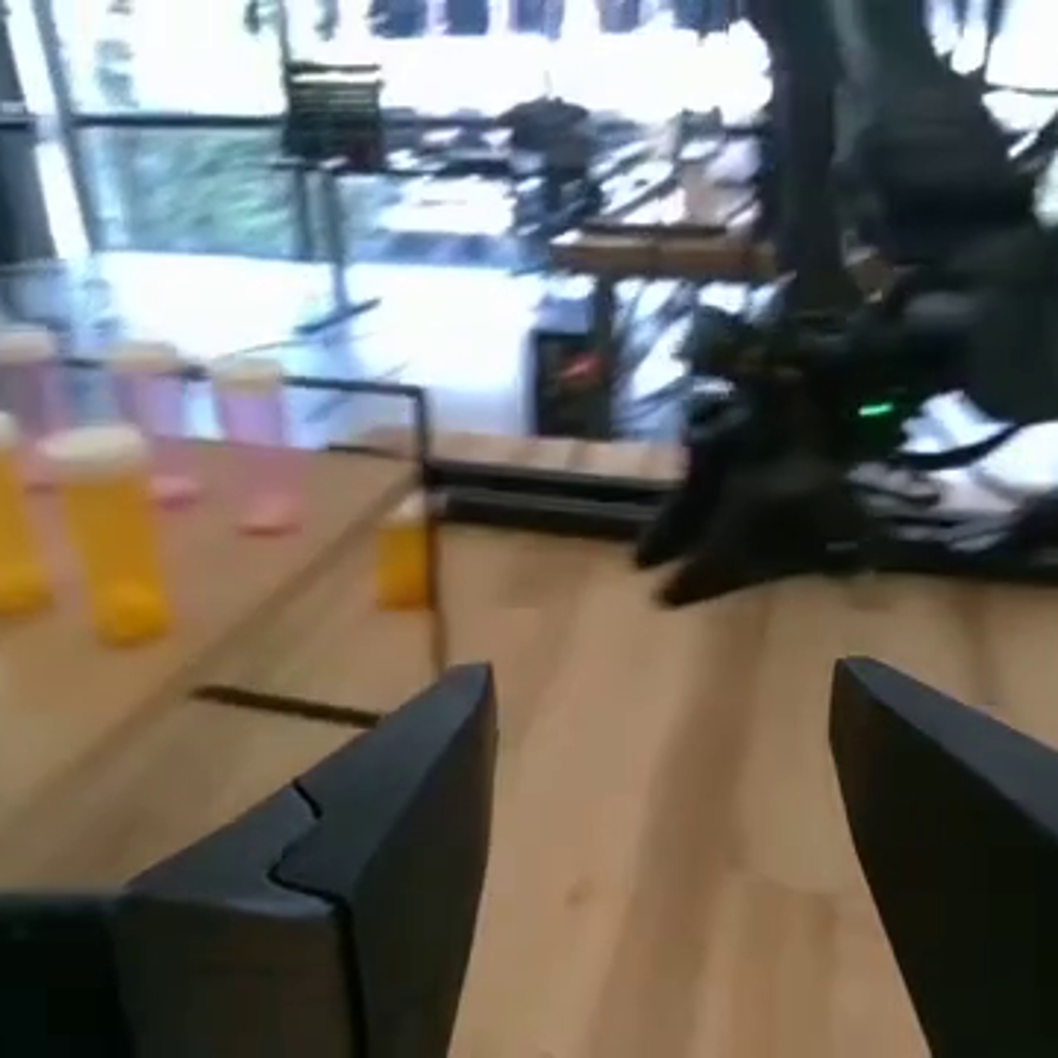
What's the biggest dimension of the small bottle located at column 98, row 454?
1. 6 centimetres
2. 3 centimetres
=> 1. 6 centimetres
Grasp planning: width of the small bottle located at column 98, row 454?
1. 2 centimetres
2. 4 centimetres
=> 1. 2 centimetres
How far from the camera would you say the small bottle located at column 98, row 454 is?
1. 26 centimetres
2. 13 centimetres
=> 1. 26 centimetres
